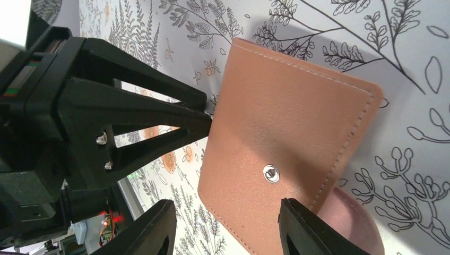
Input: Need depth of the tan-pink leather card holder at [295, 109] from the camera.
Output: I'd estimate 9.8 cm.
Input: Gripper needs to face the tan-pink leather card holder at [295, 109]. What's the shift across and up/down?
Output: 2.8 cm to the right and 3.7 cm up to line up with the tan-pink leather card holder at [295, 109].
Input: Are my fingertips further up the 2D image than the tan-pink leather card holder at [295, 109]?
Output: No.
